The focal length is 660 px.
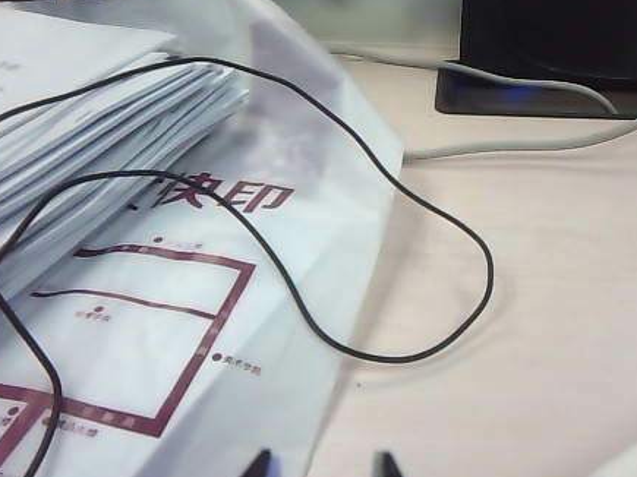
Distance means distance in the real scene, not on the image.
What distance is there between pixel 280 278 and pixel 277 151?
114 millimetres

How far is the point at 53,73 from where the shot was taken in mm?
395

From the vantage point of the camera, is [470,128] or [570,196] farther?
[470,128]

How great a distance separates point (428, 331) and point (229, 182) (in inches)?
5.67

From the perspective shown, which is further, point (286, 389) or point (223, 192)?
point (223, 192)

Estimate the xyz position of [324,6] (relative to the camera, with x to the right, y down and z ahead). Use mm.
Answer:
(5, -225, 636)

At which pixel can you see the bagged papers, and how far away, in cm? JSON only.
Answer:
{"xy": [85, 281], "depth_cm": 32.2}

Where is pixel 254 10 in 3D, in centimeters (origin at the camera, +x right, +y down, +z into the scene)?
(-4.5, -16.0, 46.5)

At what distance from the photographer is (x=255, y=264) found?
32.6 centimetres

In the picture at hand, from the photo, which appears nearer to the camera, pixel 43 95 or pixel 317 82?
pixel 43 95

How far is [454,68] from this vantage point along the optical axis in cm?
57.3

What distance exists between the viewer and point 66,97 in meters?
0.358

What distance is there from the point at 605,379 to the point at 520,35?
37.3cm

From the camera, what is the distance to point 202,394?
0.272m

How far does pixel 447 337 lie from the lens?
316 mm

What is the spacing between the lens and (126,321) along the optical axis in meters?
0.300

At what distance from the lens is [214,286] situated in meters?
0.316

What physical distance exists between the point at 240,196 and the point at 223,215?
20mm
